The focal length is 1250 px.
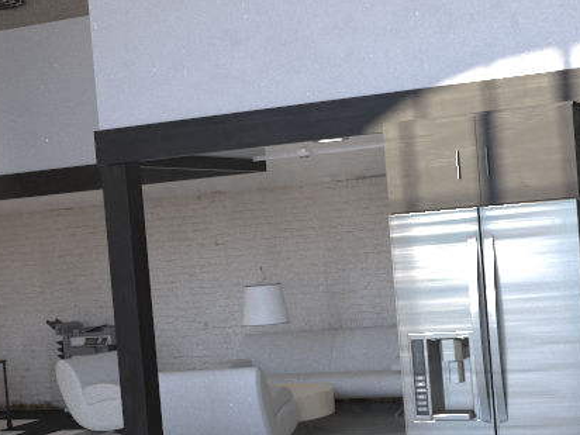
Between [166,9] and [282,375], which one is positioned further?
[282,375]

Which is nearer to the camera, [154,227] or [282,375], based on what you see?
[282,375]

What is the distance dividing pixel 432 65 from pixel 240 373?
378 centimetres

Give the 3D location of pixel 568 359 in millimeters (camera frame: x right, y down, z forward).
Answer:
(1188, 607, 5268)

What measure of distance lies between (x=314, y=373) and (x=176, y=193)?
7.74 feet

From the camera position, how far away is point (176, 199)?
13.6m

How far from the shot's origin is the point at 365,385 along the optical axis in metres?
11.6

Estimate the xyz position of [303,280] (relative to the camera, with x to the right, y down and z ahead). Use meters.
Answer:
(0.14, 0.66, 13.02)

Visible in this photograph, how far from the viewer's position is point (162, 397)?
9455 mm

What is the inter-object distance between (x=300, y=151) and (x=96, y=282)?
632 cm

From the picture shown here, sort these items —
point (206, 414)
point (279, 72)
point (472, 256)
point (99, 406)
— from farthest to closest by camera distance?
point (99, 406), point (206, 414), point (279, 72), point (472, 256)

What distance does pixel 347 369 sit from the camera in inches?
486

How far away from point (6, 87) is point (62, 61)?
0.55 metres

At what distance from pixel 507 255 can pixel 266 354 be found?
7610 millimetres

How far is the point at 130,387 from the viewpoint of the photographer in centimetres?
699

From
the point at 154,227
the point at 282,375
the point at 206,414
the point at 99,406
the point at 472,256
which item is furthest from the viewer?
the point at 154,227

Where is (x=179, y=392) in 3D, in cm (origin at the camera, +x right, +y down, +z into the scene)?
(-83, 132, 940)

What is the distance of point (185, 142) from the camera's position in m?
6.79

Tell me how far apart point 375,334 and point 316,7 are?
635cm

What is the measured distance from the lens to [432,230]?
551 cm

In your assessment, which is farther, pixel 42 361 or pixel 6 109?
pixel 42 361

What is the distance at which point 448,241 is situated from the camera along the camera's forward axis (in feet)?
18.0

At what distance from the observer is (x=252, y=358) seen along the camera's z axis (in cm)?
1283
